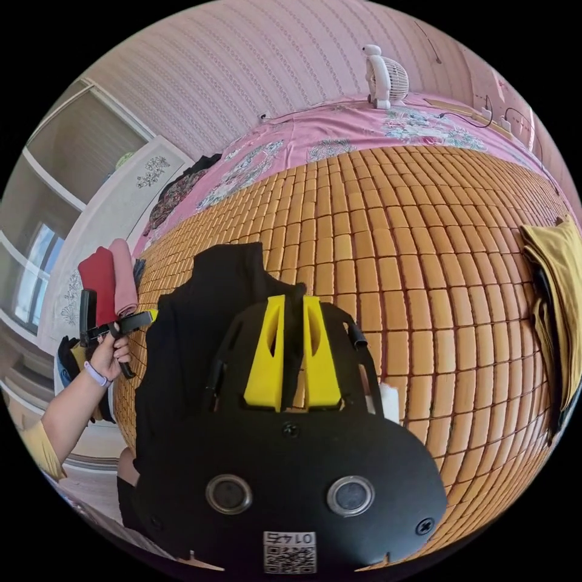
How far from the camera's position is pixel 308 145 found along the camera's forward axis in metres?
0.34

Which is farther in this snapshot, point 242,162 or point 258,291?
point 242,162

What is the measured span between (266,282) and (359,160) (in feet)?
0.90

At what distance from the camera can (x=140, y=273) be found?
51.2 centimetres

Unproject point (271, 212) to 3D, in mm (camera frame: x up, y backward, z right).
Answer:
(142, -264, -35)

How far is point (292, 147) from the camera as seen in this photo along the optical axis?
1.194ft

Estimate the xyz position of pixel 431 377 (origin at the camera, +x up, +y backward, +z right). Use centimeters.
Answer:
(-6.7, -10.2, 11.4)

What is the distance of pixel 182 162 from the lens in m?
1.00

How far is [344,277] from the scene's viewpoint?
0.556 feet

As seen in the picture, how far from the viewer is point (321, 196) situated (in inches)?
9.06

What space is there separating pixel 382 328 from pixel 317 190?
0.23 meters

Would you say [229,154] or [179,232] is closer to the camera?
[179,232]

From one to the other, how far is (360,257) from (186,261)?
0.37m

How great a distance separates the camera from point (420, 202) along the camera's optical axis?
0.16 meters

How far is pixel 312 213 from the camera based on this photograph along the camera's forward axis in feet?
0.73

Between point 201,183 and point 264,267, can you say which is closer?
point 264,267

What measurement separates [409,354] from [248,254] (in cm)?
21.8

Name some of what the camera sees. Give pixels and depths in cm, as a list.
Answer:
- bamboo mat [424, 273]: 13.4 cm
